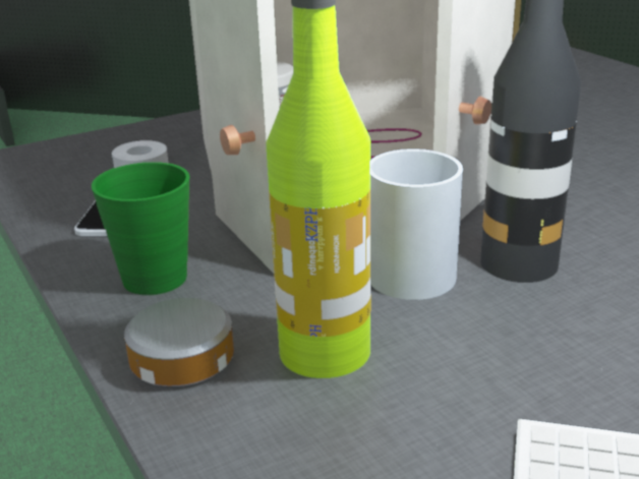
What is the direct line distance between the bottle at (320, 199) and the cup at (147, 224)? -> Approx. 21.3 centimetres
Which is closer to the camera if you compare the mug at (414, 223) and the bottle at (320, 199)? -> The bottle
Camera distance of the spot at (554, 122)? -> Approx. 70.1 centimetres
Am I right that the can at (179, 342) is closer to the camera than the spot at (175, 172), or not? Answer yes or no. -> Yes
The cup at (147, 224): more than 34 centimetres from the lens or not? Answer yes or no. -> Yes
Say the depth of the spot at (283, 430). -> Approx. 60.3 centimetres
